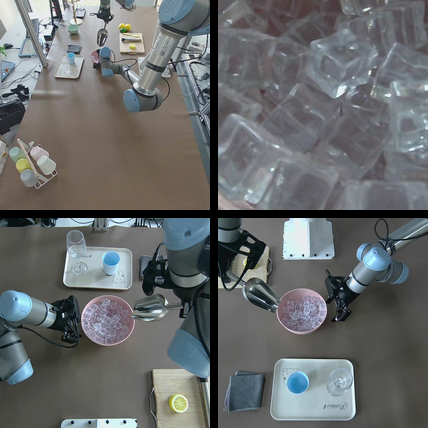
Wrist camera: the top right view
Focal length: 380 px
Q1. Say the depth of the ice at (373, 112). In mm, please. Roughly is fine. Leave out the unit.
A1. 187

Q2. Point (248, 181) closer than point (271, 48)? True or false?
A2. true

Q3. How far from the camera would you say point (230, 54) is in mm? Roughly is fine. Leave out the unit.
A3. 188

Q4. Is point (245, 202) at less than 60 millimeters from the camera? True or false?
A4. false

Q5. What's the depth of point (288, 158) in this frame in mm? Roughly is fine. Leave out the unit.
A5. 147

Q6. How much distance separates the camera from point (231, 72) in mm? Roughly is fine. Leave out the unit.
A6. 189

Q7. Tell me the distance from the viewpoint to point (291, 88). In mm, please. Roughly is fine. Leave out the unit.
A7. 194

